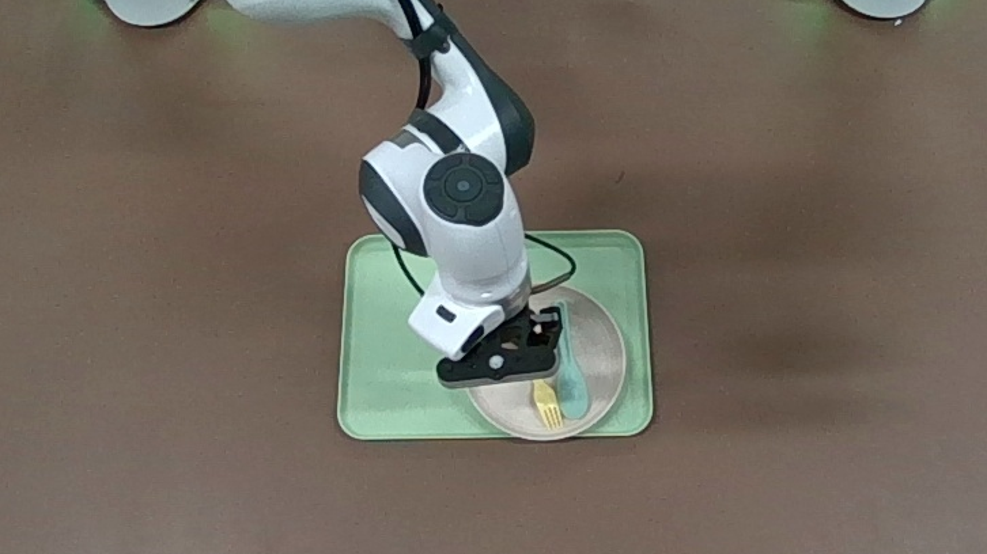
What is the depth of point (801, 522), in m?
1.04
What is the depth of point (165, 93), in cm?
126.9
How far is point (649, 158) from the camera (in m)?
1.22
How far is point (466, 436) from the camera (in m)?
1.08
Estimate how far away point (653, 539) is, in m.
1.03
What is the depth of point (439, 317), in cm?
86.6
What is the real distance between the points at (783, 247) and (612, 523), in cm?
42.0
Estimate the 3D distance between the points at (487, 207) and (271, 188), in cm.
55.8
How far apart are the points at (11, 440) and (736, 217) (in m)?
0.95
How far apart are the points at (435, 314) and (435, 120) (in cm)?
18.5
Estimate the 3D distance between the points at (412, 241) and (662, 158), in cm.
51.5
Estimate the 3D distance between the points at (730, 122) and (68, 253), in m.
0.91
